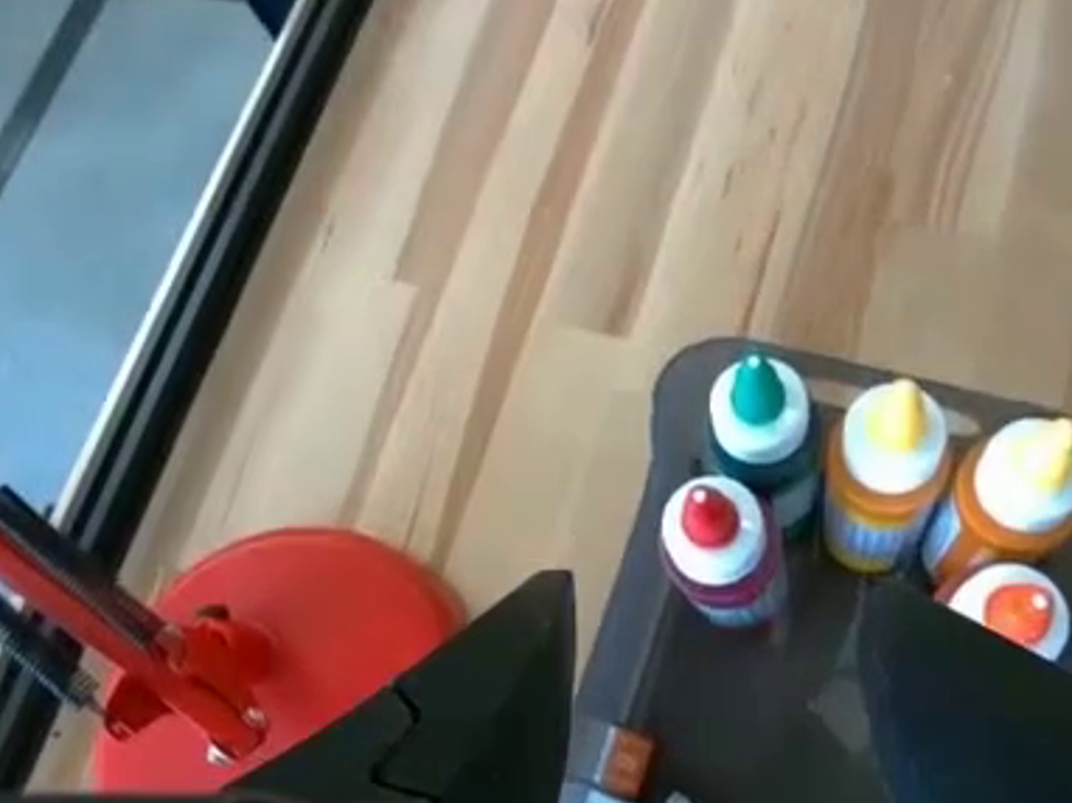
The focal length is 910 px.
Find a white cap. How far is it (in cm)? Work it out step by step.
Location: (722, 565)
Endpoints: (675, 492), (753, 569)
Apparent size = sqrt((753 - 675)^2 + (569 - 492)^2) = 110 px
Actual size: about 3.0 cm
Depth = focal length * actual size / apparent size = 910 * 3.0 / 110 = 24.8 cm
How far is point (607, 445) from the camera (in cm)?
36.3
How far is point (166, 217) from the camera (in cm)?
152.0
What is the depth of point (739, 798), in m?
0.313
